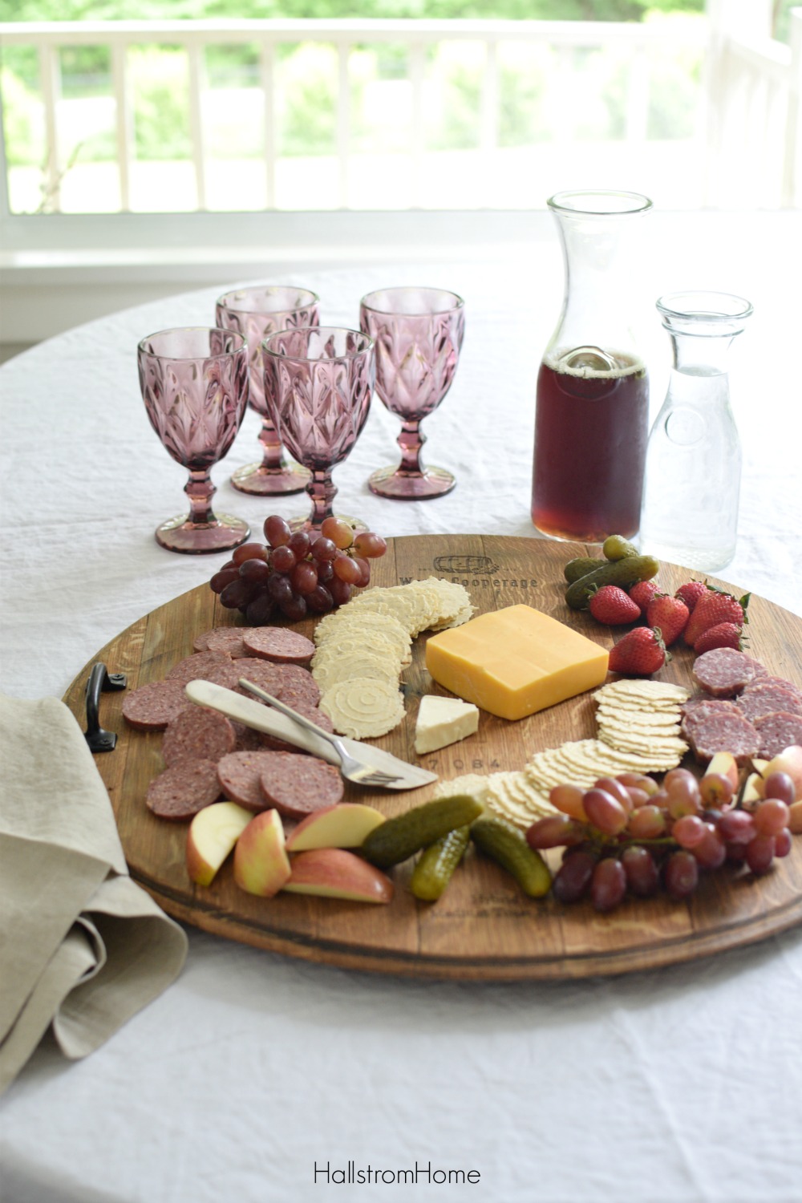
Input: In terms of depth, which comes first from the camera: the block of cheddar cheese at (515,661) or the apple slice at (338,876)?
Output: the apple slice
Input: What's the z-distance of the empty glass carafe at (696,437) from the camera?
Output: 136.0cm
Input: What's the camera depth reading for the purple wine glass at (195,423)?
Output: 140.4cm
